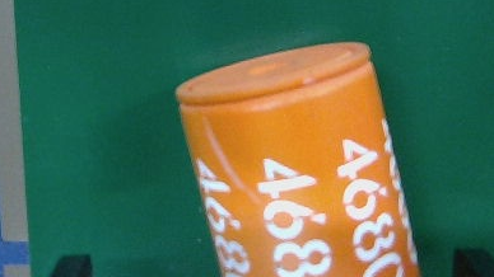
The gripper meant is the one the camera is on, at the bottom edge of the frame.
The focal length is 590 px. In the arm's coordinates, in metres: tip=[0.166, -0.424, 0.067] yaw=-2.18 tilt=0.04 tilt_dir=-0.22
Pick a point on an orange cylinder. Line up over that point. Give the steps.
Orange cylinder: pixel (289, 141)
Where the gripper would land: (268, 266)
Error right in the picture ≈ 0.003 m
Error up in the picture ≈ 0.043 m
Picture right, in the arm's axes = (cos(yaw), sin(yaw)) = (cos(-2.18), sin(-2.18)) = (-0.572, -0.820)
Picture up, in the arm's axes = (-sin(yaw), cos(yaw)) = (0.820, -0.572)
Move = error right × picture right + error up × picture up = 0.003 × (-0.572, -0.820) + 0.043 × (0.820, -0.572) = (0.034, -0.027) m
New position = tip + move = (0.166, -0.424) + (0.034, -0.027) = (0.200, -0.451) m
Length of the move = √(0.034² + (-0.027)²) = 0.043 m
Lined up before the move (within 0.02 m)? 0.043 ≥ 0.02, so no
